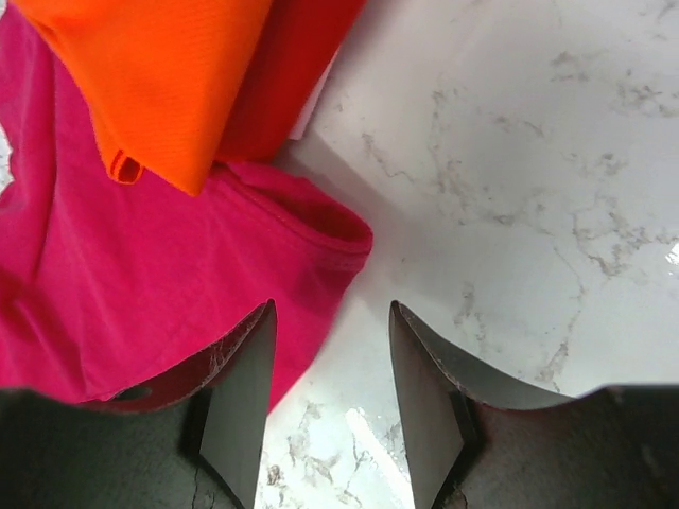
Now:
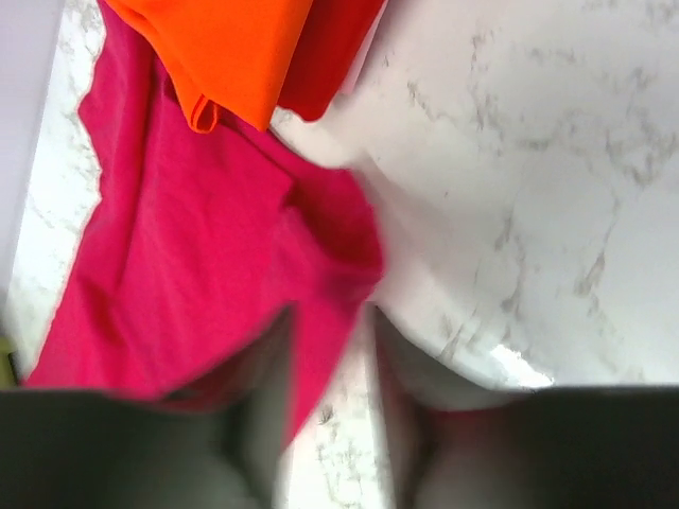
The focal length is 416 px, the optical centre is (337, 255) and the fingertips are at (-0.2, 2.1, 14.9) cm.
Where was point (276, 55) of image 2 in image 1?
[208, 115]
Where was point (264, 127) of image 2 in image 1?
[197, 192]
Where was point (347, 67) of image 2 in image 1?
[296, 116]
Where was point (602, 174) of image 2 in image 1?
[568, 259]
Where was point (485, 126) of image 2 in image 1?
[446, 191]
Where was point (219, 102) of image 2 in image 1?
[141, 162]
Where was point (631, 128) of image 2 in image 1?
[600, 215]
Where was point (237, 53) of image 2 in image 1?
[161, 109]
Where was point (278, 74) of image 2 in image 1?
[211, 135]
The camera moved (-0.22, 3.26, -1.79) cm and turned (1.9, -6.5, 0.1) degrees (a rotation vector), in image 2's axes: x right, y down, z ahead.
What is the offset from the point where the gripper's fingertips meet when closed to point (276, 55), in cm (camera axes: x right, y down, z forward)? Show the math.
Same point in image 1: (208, 115)
Lens distortion: small
With the camera's turn undone = (208, 115) rotated by (-1.9, 6.5, -0.1) degrees = (259, 134)
Shift in y = 134 - 55 = 79 px
Pixels from centre = 134 - 255 = -121 px
Depth = (focal length × move down - pixels from centre × move ahead) / shift = (416 × 3.26 - (-121) × (-1.79)) / 79 = (1356.16 - 216.59) / 79 = 1139.57 / 79 = 14.4 cm
Right of the camera = (x - centre x) × depth / focal length = (276 - 337) × 14.4 / 416 = -2.1 cm
Down from the camera = (y - centre y) × depth / focal length = (55 - 255) × 14.4 / 416 = -6.9 cm
Offset = (right, down, depth) - fingertips = (-2.1, -6.9, 14.4) - (-0.2, 2.1, 14.9) = (-1.9, -9.0, -0.5) cm
Between the fingers? no
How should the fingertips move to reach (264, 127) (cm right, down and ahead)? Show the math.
Same point in image 1: (197, 192)
Lens distortion: small
With the camera's turn undone = (197, 192) rotated by (-1.9, 6.5, -0.1) degrees = (248, 208)
Shift in y = 208 - 127 = 81 px
Pixels from centre = 208 - 255 = -47 px
Depth = (focal length × move down - pixels from centre × move ahead) / shift = (416 × 3.26 - (-47) × (-1.79)) / 81 = (1356.16 - 84.13) / 81 = 1272.03 / 81 = 15.7 cm
Right of the camera = (x - centre x) × depth / focal length = (264 - 337) × 15.7 / 416 = -2.8 cm
Down from the camera = (y - centre y) × depth / focal length = (127 - 255) × 15.7 / 416 = -4.8 cm
Offset = (right, down, depth) - fingertips = (-2.8, -4.8, 15.7) - (-0.2, 2.1, 14.9) = (-2.6, -6.9, 0.8) cm
Between the fingers? no
